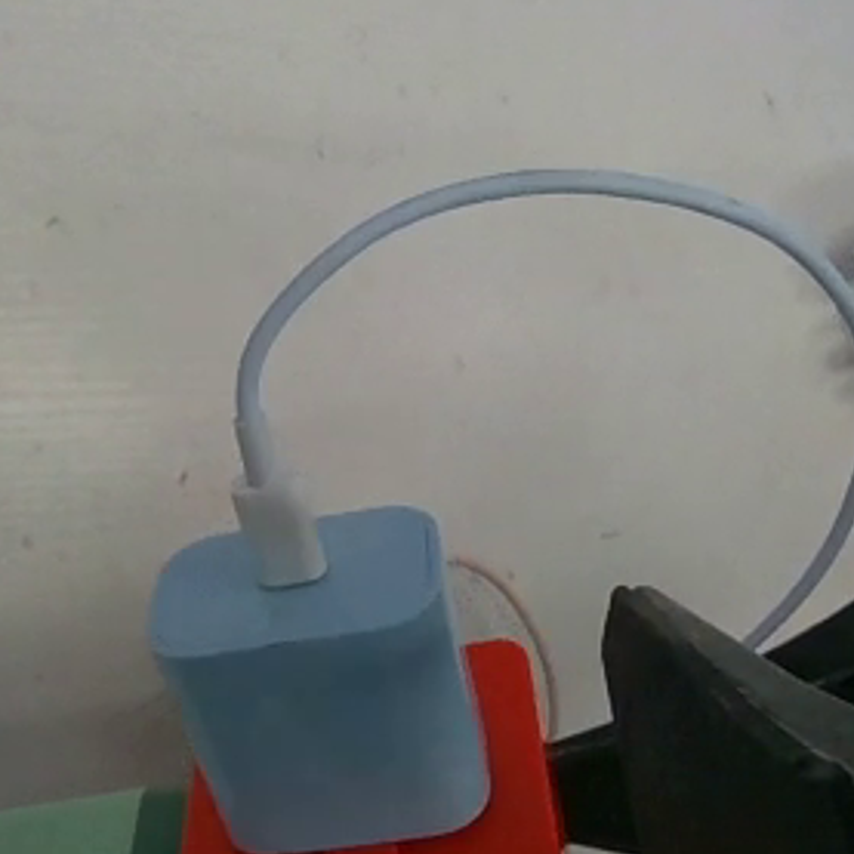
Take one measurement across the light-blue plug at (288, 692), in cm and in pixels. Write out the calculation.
True size ≈ 3.8 cm
Opposite edges: (182, 714), (460, 659)
Size in pixels = sqrt((460 - 182)^2 + (714 - 659)^2) = 283 px
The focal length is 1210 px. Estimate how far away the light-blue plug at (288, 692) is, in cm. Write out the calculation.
Depth = focal length * true size / size in pixels = 1210 * 3.8 / 283 = 16.2 cm
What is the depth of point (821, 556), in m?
0.451
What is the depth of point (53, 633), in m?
0.278
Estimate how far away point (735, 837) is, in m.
0.103
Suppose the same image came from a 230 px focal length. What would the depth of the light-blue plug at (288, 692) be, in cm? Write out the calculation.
Depth = focal length * true size / size in pixels = 230 * 3.8 / 283 = 3.1 cm
